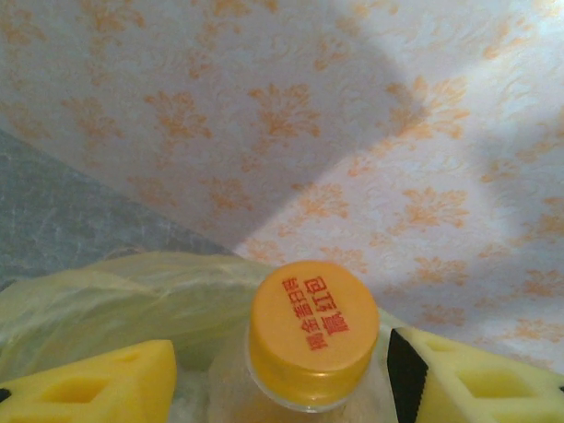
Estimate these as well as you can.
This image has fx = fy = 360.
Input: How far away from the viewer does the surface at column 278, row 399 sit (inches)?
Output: 3in
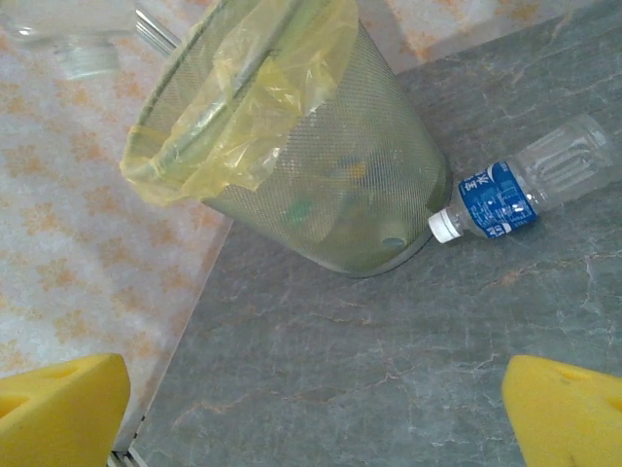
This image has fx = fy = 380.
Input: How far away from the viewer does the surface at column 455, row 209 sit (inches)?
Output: 14in
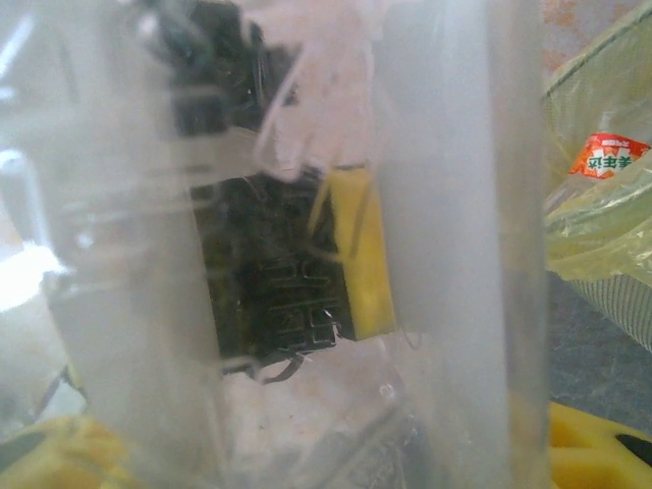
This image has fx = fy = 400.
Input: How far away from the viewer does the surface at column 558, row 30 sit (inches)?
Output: 23in
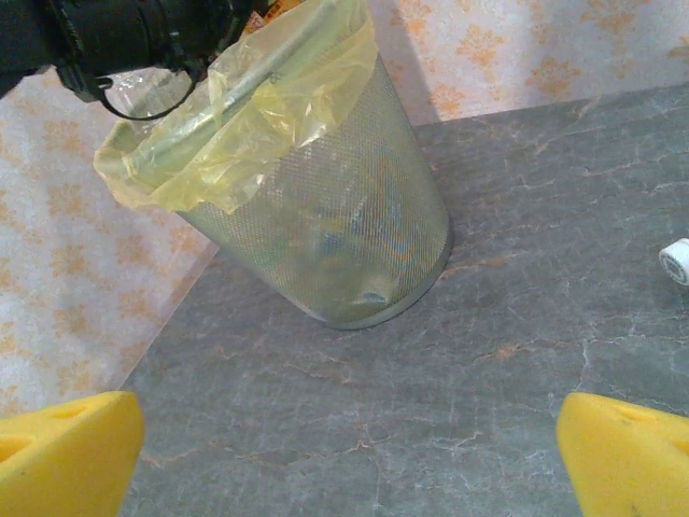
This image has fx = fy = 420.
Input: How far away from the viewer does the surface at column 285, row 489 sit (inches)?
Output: 15in
